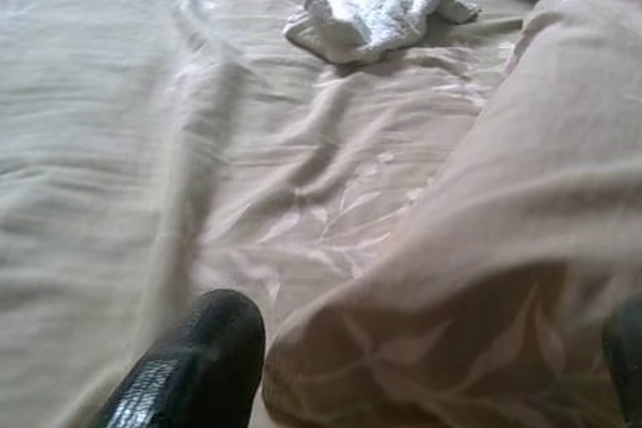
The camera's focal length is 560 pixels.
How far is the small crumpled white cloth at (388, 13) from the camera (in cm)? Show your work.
Real span ≈ 18.5 cm
Endpoints: (284, 28), (467, 2)
Span in pixels = √((467 - 284)² + (28 - 2)²) = 185 px
Distance = focal length · real span / span in pixels = 560 · 18.5 / 185 = 56.0 cm
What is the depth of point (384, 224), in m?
0.362
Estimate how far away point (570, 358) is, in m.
0.203
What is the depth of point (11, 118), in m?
0.419
